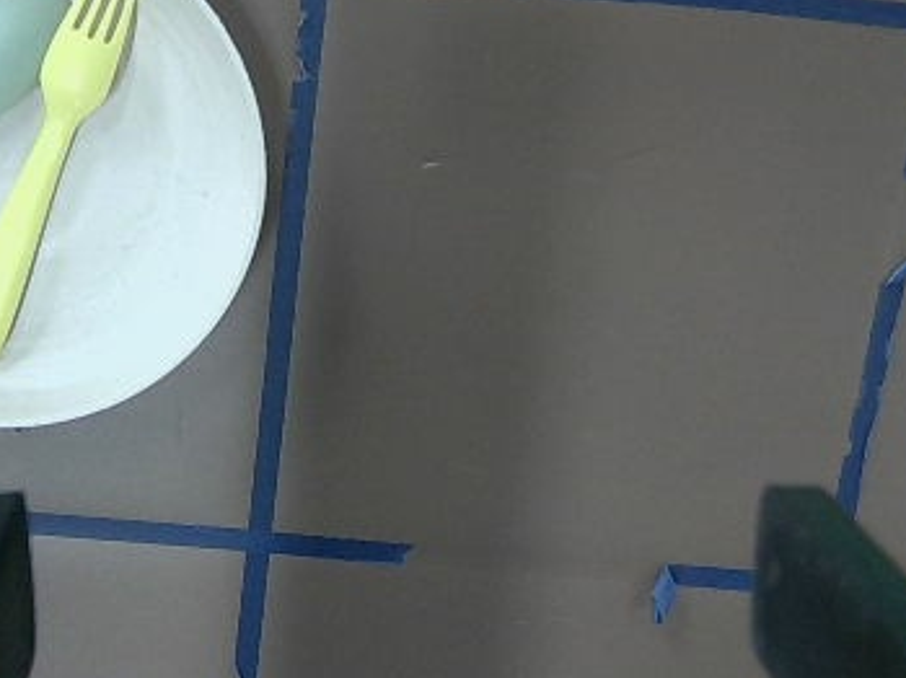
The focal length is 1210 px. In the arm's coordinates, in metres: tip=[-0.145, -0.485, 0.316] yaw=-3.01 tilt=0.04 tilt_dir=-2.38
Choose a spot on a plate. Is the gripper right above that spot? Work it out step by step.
Plate: pixel (154, 293)
Spot straight below the gripper: (324, 181)
Offset right in the picture ≈ -0.067 m
Offset up in the picture ≈ -0.042 m
Picture right, in the arm's axes = (cos(yaw), sin(yaw)) = (cos(-3.01), sin(-3.01)) = (-0.991, -0.131)
Picture up, in the arm's axes = (-sin(yaw), cos(yaw)) = (0.131, -0.991)
Move = offset right × picture right + offset up × picture up = -0.067 × (-0.991, -0.131) + (-0.042) × (0.131, -0.991) = (0.061, 0.050) m
Target = tip + move = (-0.145, -0.485) + (0.061, 0.050) = (-0.084, -0.435) m
Length of the move = √(0.061² + 0.050²) = 0.079 m
Lined up (within 0.02 m)? 0.079 ≥ 0.02, so no
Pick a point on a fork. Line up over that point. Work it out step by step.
Fork: pixel (34, 203)
Spot straight below the gripper: (324, 181)
Offset right in the picture ≈ -0.109 m
Offset up in the picture ≈ -0.005 m
Picture right, in the arm's axes = (cos(yaw), sin(yaw)) = (cos(-3.01), sin(-3.01)) = (-0.991, -0.131)
Picture up, in the arm's axes = (-sin(yaw), cos(yaw)) = (0.131, -0.991)
Move = offset right × picture right + offset up × picture up = -0.109 × (-0.991, -0.131) + (-0.005) × (0.131, -0.991) = (0.107, 0.019) m
Target = tip + move = (-0.145, -0.485) + (0.107, 0.019) = (-0.038, -0.466) m
Length of the move = √(0.107² + 0.019²) = 0.109 m
Lined up already (within 0.02 m)? 0.109 ≥ 0.02, so no
